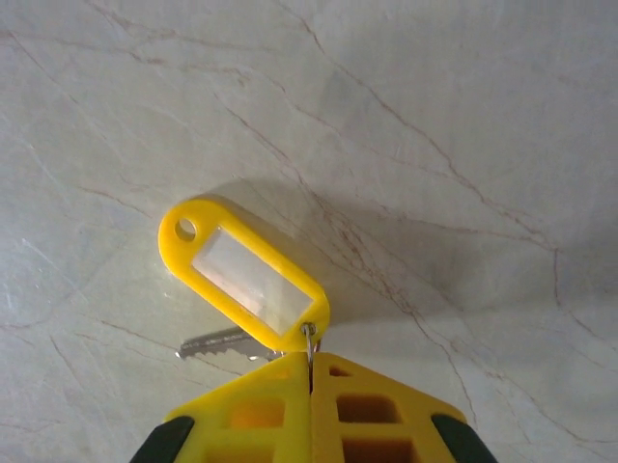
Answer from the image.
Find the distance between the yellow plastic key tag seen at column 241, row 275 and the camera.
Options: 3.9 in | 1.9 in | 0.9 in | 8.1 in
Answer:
3.9 in
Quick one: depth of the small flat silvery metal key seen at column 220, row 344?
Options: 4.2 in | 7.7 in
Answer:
4.2 in
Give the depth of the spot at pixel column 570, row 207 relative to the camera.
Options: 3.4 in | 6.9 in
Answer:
3.4 in
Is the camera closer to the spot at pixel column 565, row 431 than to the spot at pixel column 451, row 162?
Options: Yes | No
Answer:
No
